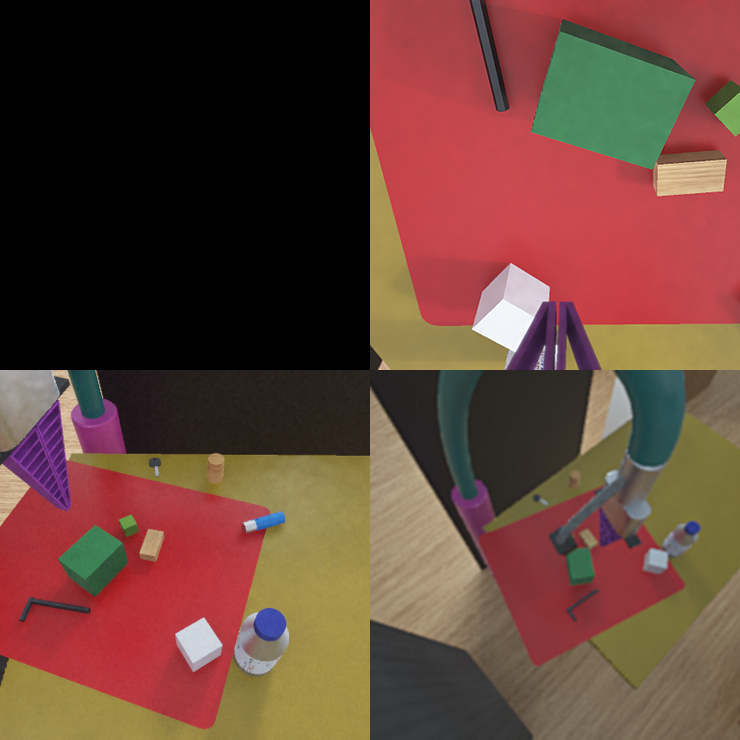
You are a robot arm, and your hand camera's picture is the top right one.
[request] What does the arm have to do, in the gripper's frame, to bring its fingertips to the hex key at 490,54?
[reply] left 1.8 in, then up 1.3 in, then forward 6.6 in
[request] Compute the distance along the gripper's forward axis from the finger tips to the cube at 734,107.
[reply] 6.1 in
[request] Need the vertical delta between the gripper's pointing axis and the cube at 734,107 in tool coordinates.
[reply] up 0.2 in
